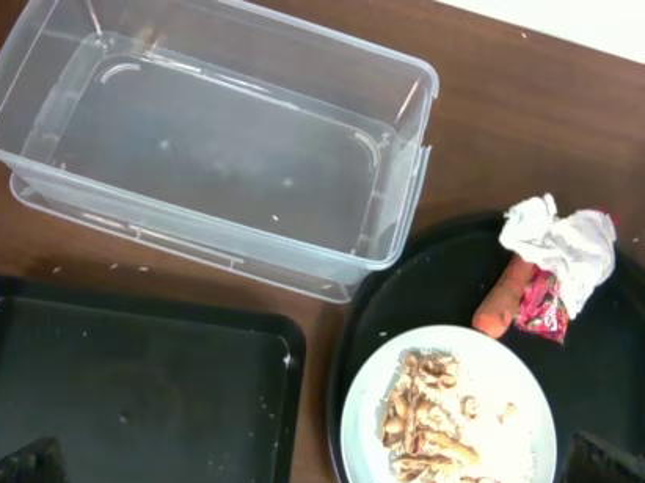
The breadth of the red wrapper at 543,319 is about 42 mm.
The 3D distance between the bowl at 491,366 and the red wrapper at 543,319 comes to 71 mm.
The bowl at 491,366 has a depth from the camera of 450 mm.
